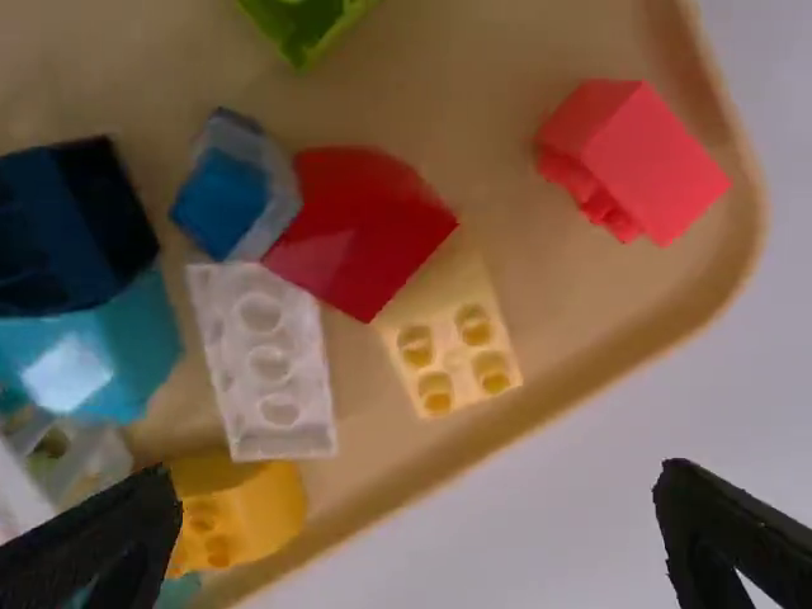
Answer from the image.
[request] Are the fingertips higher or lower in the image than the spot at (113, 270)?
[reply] Lower
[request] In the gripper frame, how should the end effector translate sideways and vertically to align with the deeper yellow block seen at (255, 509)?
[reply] Left: 5.3 centimetres; down: 5.6 centimetres
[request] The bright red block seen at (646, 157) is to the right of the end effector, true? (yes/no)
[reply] Yes
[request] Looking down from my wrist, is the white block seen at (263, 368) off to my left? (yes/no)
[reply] Yes
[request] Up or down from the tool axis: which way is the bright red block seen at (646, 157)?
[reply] Up
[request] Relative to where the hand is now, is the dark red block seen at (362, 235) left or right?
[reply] Left
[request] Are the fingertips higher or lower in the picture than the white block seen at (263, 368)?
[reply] Lower
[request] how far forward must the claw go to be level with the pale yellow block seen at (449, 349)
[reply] 5.1 centimetres
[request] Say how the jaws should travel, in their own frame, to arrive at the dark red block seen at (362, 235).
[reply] Left: 1.2 centimetres; up: 3.9 centimetres; forward: 3.4 centimetres
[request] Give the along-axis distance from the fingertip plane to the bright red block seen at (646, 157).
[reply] 4.2 centimetres
